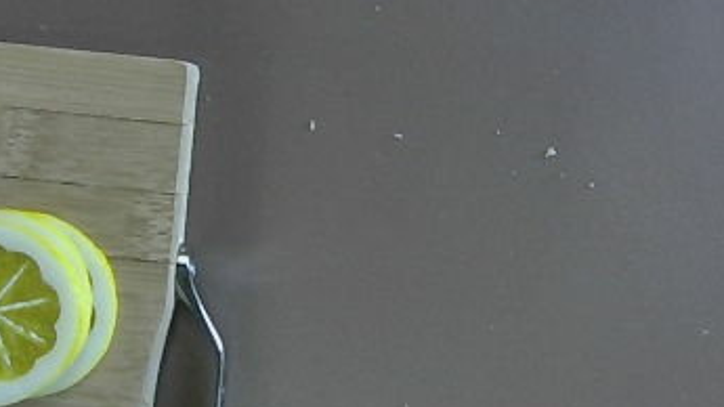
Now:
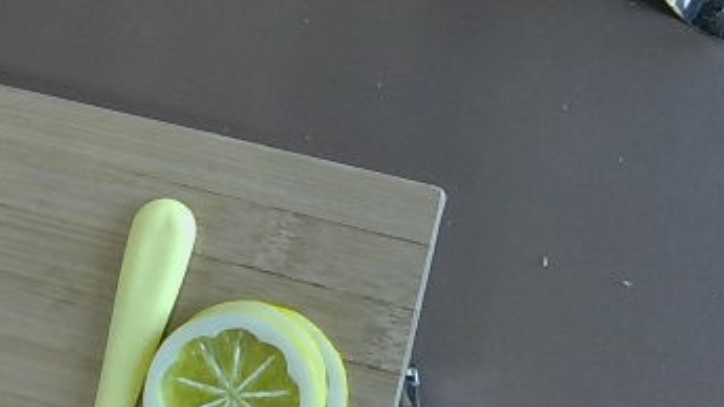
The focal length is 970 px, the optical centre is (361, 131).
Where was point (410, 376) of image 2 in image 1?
[181, 263]
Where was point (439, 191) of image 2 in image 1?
[187, 66]
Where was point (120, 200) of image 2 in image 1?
out of view
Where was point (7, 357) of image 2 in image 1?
out of view
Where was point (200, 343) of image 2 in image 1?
out of view
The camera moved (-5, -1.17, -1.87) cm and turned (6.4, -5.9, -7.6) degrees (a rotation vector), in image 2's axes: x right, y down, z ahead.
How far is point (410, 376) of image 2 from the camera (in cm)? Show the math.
Same point in image 1: (181, 263)
Lens distortion: small
With the camera's turn undone = (181, 263) rotated by (-6.4, 5.9, 7.6) degrees = (257, 354)
Shift in x = 257 - 410 = -153 px
Pixels from centre = 257 - 361 = -104 px
Depth = (focal length × move right - pixels from centre × move ahead) / shift = (970 × (-5) - (-104) × (-1.87)) / (-153) = (-4850 - 194.48) / (-153) = -5044.48 / (-153) = 33.0 cm
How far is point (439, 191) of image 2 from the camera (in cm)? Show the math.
Same point in image 1: (187, 66)
Lens distortion: small
With the camera's turn undone = (187, 66) rotated by (-6.4, 5.9, 7.6) degrees = (291, 159)
Shift in x = 291 - 439 = -148 px
Pixels from centre = 291 - 361 = -70 px
Depth = (focal length × move right - pixels from centre × move ahead) / shift = (970 × (-5) - (-70) × (-1.87)) / (-148) = (-4850 - 130.9) / (-148) = -4980.9 / (-148) = 33.7 cm
